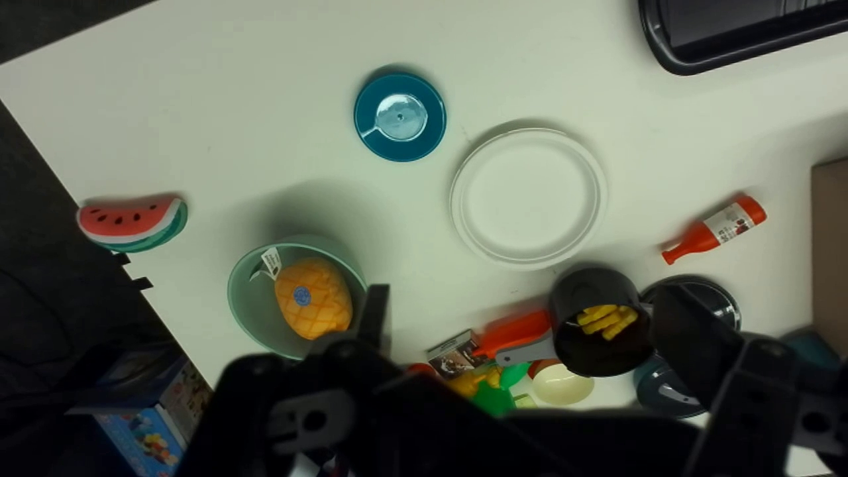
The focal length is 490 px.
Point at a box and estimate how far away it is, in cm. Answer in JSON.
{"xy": [829, 176], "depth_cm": 50.3}
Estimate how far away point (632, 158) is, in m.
0.530
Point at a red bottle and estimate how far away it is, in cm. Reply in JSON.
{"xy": [740, 217], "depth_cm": 52.4}
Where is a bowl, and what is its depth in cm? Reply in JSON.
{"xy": [252, 297], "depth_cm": 58.1}
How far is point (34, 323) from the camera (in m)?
1.800
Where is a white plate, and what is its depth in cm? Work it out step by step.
Location: (528, 191)
Endpoints: (486, 257), (571, 138)
Size in pixels = sqrt((571 - 486)^2 + (257 - 138)^2) = 146 px
Actual size: about 17.0 cm
Depth = focal length * actual size / size in pixels = 490 * 17.0 / 146 = 57.1 cm
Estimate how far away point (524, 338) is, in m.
0.603
